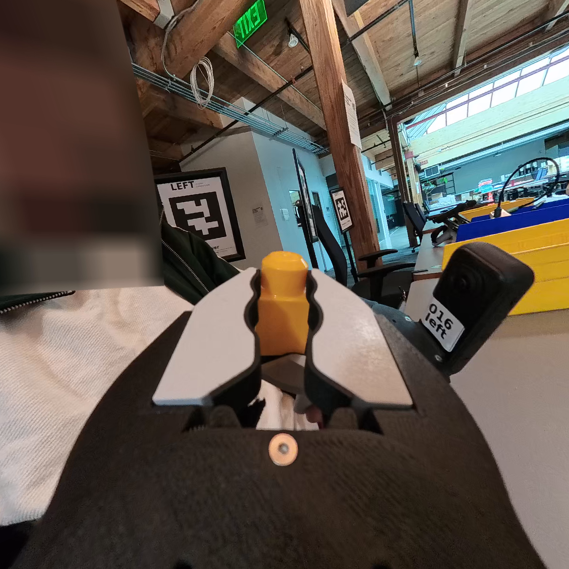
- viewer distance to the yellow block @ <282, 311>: 13cm
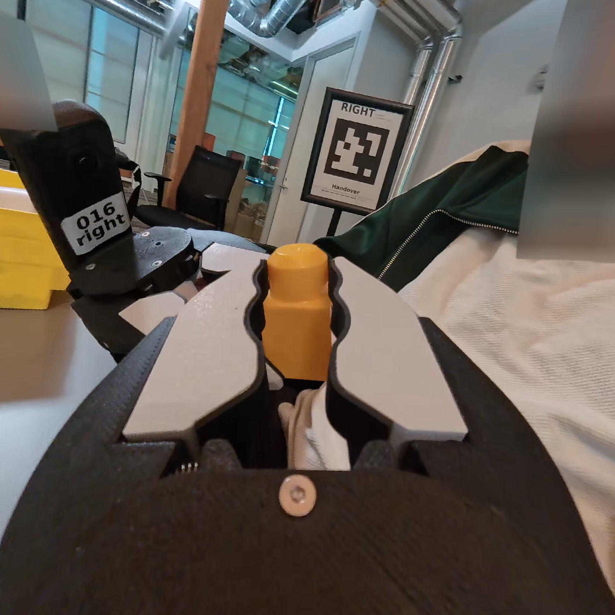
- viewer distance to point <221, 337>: 9cm
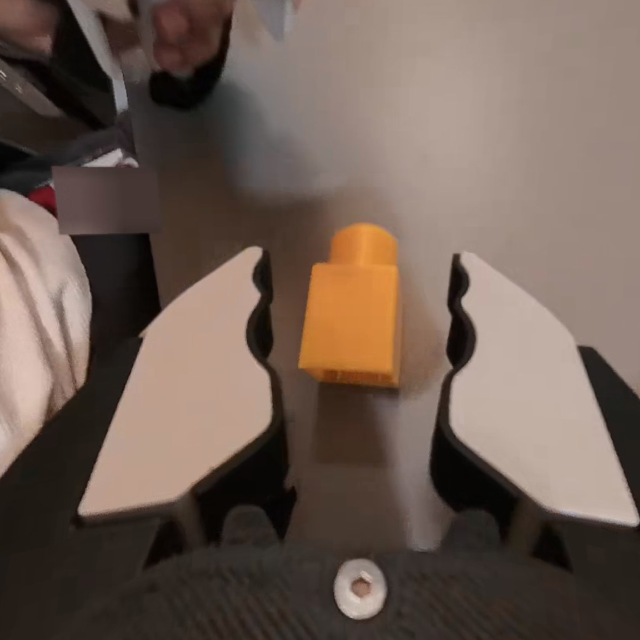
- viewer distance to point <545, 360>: 9cm
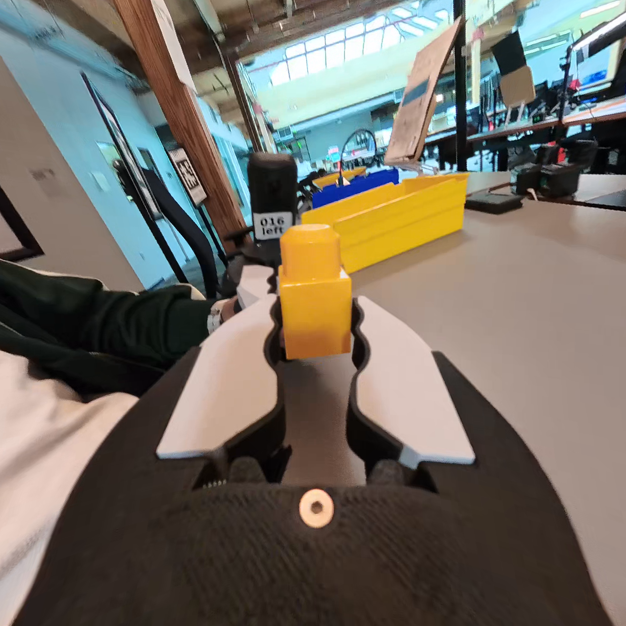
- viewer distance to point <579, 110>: 191cm
